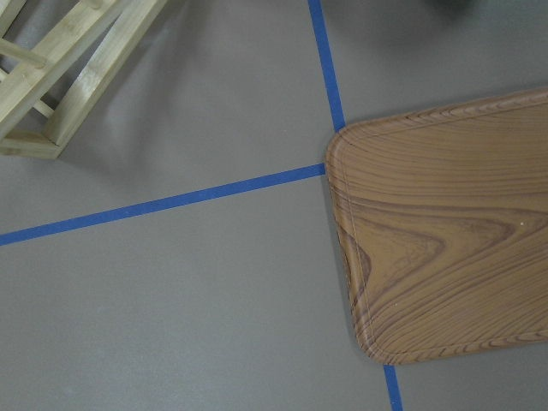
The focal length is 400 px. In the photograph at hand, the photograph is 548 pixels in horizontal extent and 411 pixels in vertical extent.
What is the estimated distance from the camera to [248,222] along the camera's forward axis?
35.9 centimetres

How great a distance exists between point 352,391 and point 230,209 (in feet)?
0.661

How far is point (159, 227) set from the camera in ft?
1.194

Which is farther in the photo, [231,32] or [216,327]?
[216,327]

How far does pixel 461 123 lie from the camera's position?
0.330m

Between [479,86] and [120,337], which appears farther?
[120,337]

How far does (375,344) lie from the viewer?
13.81 inches

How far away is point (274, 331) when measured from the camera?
1.202 ft

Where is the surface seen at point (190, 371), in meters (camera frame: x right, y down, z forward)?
(-0.079, 0.153, 0.374)

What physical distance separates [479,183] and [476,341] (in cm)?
13.7

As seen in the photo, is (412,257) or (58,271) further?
(58,271)

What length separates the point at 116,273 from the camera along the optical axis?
1.212 ft

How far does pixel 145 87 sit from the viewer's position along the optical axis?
35.3 centimetres

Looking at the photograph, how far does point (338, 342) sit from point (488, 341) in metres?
0.129

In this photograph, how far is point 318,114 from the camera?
1.140 feet

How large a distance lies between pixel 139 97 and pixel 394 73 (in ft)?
0.732

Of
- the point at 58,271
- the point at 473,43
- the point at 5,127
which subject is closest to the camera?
the point at 5,127

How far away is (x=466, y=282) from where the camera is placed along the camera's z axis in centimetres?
34.2

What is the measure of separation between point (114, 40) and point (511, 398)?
46.9 centimetres

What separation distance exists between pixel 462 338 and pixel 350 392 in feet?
0.365

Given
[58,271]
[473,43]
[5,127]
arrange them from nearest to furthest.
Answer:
[5,127] < [473,43] < [58,271]

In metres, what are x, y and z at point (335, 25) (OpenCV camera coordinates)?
(0.052, -0.156, 0.340)

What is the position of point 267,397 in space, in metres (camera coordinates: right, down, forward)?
(-0.006, 0.177, 0.372)
